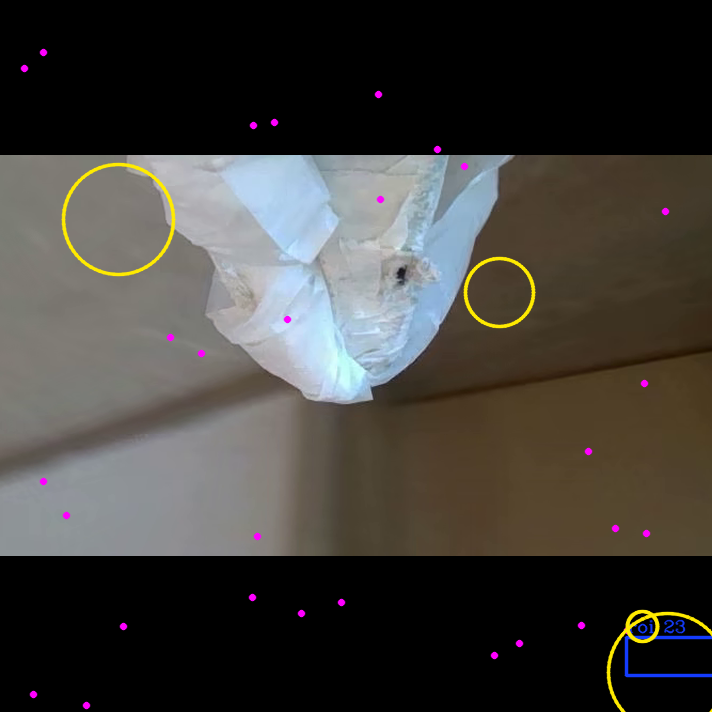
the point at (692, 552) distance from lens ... 1.05 m
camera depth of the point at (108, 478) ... 1.39 m
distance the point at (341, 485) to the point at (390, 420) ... 0.23 m
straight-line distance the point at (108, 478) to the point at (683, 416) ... 1.09 m
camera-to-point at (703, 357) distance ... 1.27 m
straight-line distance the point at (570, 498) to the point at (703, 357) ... 0.41 m
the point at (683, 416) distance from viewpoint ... 1.21 m
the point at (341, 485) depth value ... 1.15 m
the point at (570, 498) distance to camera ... 1.12 m
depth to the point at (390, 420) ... 1.34 m
